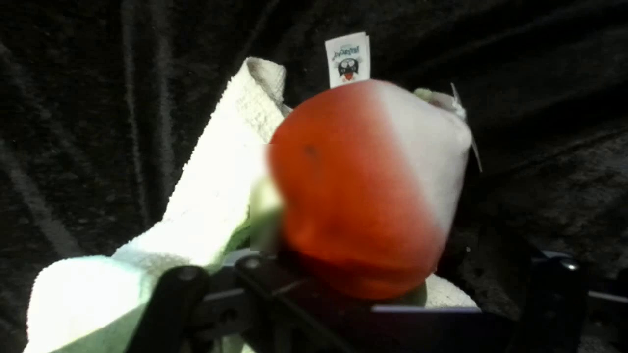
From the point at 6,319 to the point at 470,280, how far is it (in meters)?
0.366

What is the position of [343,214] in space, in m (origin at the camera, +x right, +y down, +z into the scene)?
(0.009, 0.012, 0.122)

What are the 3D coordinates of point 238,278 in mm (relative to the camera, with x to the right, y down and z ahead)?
(-24, 31, 111)

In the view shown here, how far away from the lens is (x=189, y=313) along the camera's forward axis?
9.2cm

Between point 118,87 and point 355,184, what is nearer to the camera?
point 355,184

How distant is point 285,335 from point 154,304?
0.117 ft

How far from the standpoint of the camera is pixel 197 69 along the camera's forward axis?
20.8cm

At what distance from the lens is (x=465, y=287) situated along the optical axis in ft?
0.654

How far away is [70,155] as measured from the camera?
0.808 ft

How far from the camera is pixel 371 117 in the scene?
0.395ft

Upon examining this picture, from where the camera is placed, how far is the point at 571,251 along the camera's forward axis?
0.182m

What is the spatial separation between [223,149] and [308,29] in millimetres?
77

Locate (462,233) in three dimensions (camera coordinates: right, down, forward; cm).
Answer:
(7.9, 3.0, 19.3)

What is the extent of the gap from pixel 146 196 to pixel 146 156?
0.091 feet

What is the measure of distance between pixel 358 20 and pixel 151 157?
0.151m

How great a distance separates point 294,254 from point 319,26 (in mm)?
119

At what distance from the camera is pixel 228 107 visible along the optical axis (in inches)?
6.87

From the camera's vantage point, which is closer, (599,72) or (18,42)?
(599,72)

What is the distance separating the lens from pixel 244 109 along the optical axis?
173 millimetres

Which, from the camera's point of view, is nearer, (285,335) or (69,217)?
(285,335)

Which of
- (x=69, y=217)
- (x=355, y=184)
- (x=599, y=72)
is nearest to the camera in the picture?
(x=355, y=184)

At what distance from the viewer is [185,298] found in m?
0.097

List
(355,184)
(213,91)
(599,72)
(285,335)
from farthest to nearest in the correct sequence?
(213,91) → (599,72) → (355,184) → (285,335)
